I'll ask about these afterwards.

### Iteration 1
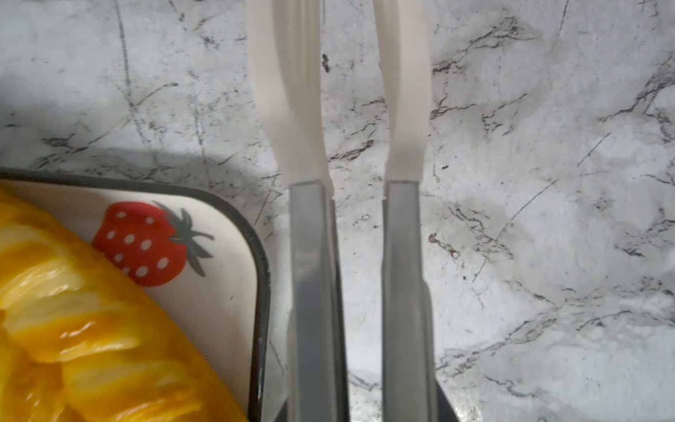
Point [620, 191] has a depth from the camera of 7 inches.
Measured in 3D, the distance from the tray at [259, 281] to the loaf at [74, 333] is 3 inches.
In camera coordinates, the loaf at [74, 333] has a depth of 6 inches.

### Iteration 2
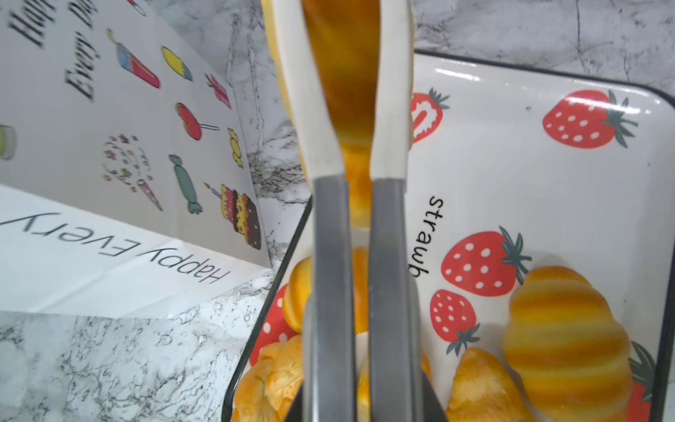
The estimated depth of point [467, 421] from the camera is 8 inches.
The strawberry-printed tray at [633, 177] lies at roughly 9 inches from the camera.

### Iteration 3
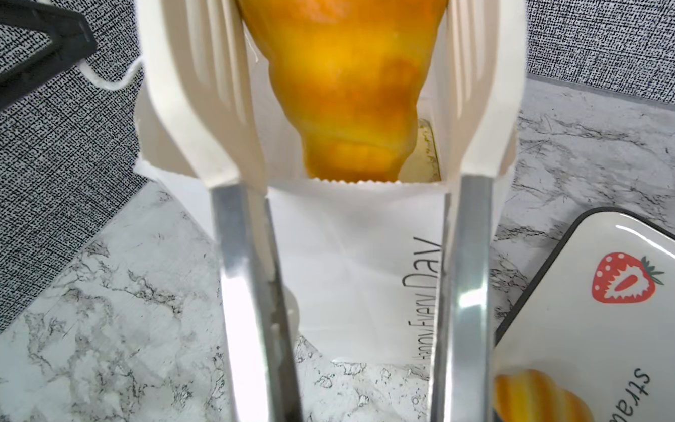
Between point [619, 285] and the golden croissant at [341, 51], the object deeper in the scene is point [619, 285].
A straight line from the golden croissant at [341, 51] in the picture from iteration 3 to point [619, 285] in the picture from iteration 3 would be 14 inches long.

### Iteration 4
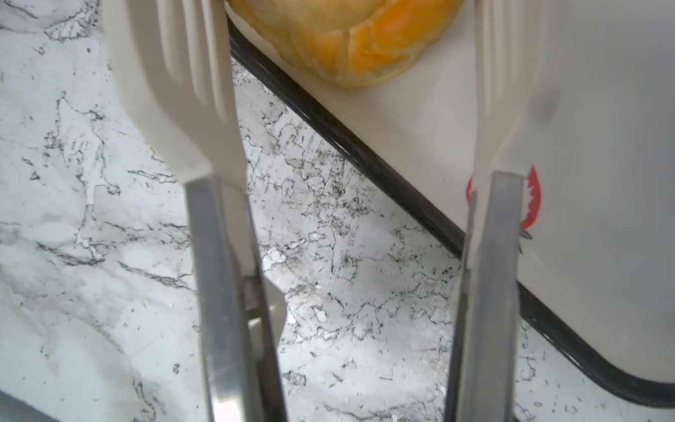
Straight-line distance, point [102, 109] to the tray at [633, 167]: 9 inches.
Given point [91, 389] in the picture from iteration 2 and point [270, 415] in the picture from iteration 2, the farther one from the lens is point [91, 389] in the picture from iteration 2.
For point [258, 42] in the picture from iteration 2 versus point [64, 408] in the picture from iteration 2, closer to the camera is point [64, 408] in the picture from iteration 2.
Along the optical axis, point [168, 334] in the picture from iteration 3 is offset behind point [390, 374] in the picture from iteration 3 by 3 inches.
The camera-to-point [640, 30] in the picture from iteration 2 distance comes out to 10 inches.
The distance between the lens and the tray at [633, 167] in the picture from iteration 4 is 5 inches.
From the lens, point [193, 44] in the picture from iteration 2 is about 18 inches away.
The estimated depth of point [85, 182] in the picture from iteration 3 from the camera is 20 inches.
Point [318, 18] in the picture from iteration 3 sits 3 inches from the camera.
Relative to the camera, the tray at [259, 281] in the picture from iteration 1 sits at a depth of 7 inches.
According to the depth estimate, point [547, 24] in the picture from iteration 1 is 6 inches from the camera.
